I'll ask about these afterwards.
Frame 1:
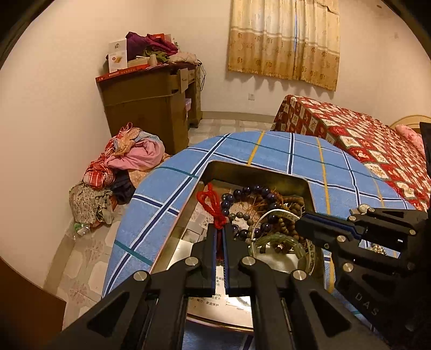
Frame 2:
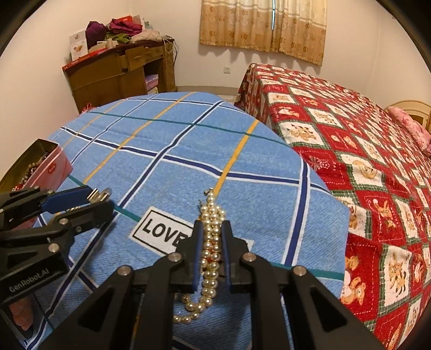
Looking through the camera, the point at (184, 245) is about 0.1 m away.
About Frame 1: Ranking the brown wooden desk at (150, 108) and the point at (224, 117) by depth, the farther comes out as the point at (224, 117).
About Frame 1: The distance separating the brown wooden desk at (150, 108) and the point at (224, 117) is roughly 1.4 m.
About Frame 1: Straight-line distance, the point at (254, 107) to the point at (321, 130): 1.6 m.
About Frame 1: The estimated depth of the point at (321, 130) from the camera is 0.7 m.
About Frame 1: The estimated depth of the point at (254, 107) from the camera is 2.0 m.
